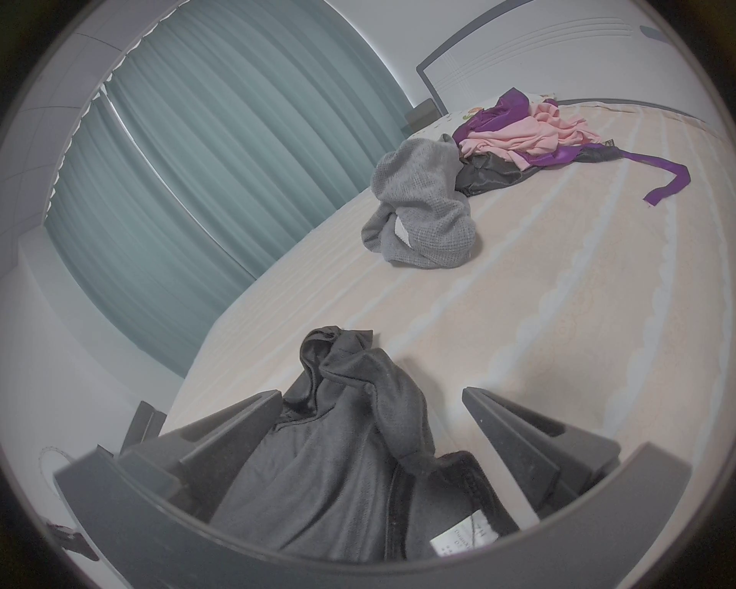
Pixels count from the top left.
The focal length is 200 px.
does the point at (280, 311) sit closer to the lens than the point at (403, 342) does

no

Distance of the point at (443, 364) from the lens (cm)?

13.7 cm

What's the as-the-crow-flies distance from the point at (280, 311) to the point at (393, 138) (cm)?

149.0 cm

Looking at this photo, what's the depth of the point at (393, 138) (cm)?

122.5 cm

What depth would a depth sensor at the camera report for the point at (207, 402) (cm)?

34.2 cm

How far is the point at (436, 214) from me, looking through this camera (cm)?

18.8 cm

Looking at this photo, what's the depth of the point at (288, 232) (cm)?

131.3 cm

